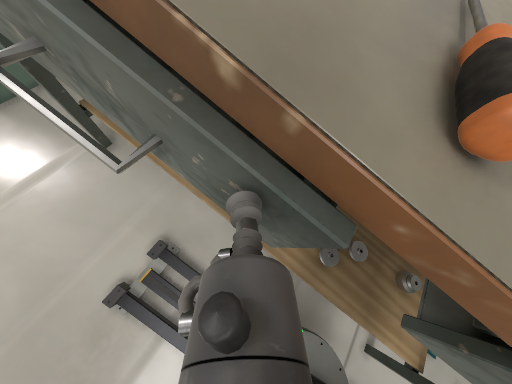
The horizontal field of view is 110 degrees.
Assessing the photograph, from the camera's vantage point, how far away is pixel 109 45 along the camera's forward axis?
9.7 centimetres

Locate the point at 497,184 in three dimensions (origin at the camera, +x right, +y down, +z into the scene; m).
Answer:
(0.135, -0.004, 0.101)

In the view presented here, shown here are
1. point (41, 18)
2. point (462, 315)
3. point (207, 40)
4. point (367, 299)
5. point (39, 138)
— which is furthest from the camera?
point (39, 138)

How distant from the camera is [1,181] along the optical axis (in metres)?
0.709

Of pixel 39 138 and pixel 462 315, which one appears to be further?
pixel 39 138

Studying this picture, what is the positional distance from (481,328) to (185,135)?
31.9cm

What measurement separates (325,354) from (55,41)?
91.3 cm

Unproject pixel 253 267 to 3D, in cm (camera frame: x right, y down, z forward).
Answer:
(-0.1, 2.7, 6.5)

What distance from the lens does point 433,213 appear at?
8.0 centimetres

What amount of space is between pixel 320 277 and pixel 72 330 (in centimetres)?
92.6

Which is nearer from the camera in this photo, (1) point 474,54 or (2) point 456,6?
(1) point 474,54

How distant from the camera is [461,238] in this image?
0.265 ft

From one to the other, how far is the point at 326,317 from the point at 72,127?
3.744 ft

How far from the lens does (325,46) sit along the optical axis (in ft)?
0.305

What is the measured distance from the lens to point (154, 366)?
0.682 metres

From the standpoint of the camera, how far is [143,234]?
79.1cm

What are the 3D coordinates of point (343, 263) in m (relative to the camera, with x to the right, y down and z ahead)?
(0.363, 0.297, 0.752)

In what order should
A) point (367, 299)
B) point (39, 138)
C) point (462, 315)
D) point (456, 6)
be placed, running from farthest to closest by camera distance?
point (39, 138), point (367, 299), point (462, 315), point (456, 6)

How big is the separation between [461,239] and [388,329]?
0.943 metres

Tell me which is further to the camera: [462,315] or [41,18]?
[462,315]

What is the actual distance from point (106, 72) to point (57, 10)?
29mm

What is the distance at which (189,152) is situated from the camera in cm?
13.4

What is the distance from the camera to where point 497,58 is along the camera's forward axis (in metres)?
0.095
